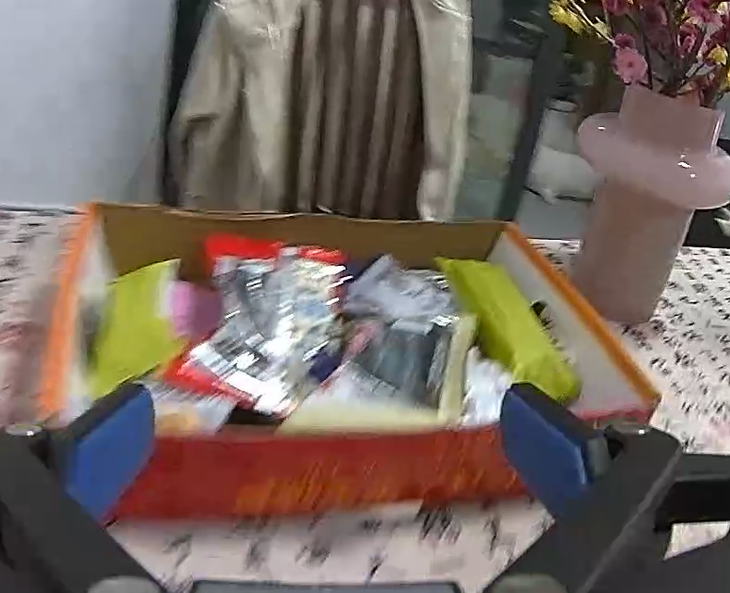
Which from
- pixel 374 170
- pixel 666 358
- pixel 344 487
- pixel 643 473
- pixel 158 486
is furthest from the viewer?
pixel 374 170

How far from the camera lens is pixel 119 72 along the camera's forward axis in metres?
1.646

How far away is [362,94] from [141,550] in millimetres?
1082

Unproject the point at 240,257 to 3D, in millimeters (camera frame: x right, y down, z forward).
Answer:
(-81, -25, 446)

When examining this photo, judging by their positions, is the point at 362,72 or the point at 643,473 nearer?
the point at 643,473

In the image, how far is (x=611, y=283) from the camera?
563 millimetres

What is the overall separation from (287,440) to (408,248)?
254 millimetres

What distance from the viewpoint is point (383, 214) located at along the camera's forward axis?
139.8 cm

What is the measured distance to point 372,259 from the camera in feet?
1.705

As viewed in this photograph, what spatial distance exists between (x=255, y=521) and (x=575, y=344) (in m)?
0.237

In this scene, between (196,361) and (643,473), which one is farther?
(196,361)

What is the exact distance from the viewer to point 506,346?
16.92 inches

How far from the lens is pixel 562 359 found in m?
0.432

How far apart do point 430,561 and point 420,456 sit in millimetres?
57

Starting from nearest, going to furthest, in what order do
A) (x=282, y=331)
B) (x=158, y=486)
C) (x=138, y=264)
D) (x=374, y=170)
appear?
(x=158, y=486) → (x=282, y=331) → (x=138, y=264) → (x=374, y=170)

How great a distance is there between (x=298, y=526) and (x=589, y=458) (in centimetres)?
25.5

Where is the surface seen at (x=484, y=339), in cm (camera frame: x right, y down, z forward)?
(7.9, 2.9, 45.2)

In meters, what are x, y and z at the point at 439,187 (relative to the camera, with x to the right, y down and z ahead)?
(0.152, -0.219, 1.389)

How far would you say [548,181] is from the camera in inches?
109.06

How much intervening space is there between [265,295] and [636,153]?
1.008 ft

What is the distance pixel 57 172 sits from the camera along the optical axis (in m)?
1.710

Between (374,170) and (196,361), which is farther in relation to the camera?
(374,170)

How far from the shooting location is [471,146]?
2267 mm
